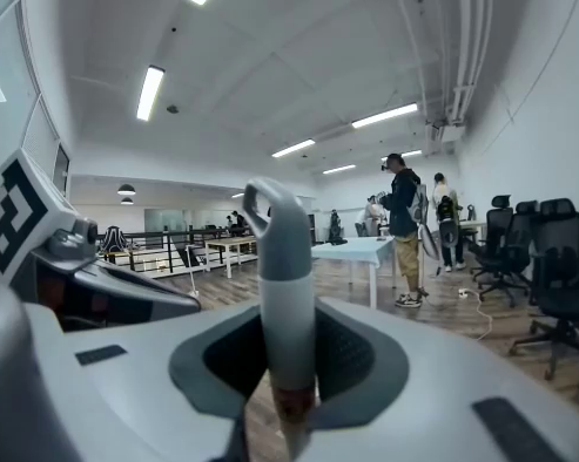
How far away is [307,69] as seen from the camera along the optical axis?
2.316m

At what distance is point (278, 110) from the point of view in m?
3.448

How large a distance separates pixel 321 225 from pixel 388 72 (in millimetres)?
4907

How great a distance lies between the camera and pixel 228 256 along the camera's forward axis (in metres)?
3.481

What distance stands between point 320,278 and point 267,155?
4.196 m

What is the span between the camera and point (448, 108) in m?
2.224

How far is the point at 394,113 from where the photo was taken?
2368 millimetres

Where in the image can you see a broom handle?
(277, 270)

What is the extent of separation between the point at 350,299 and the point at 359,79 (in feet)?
12.262

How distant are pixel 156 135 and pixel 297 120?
3.293 m

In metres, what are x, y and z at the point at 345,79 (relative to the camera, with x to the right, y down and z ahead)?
(1.035, -2.772, 2.477)

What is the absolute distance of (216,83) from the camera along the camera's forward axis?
249.9 cm

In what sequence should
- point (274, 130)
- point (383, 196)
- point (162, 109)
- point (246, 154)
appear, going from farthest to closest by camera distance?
point (246, 154), point (274, 130), point (162, 109), point (383, 196)

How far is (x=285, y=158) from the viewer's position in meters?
6.061

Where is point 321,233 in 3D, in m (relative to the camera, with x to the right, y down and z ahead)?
(1.130, 0.116, 6.280)

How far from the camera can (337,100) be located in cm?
308.2

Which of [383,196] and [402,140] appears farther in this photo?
[402,140]

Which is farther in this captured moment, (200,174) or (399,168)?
(200,174)
